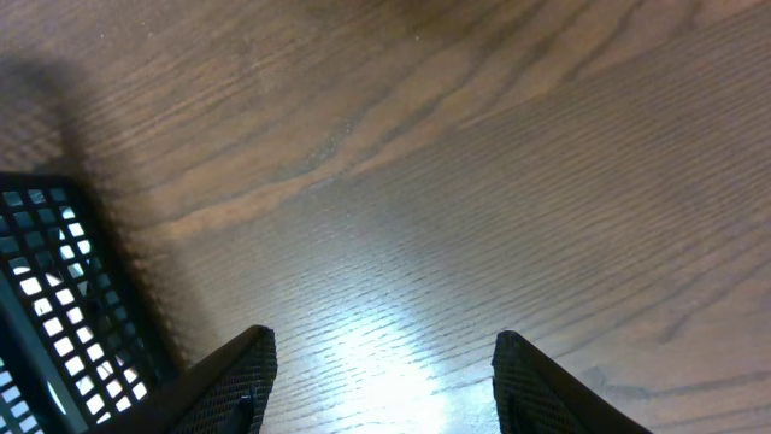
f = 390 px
For the next grasp on the black basket at (x=84, y=342), shift left or shift right? Answer in JSON.
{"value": "left"}
Does the TCP fall short of the black basket at (x=84, y=342) after 6cm along its heading? Answer in JSON.
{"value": true}
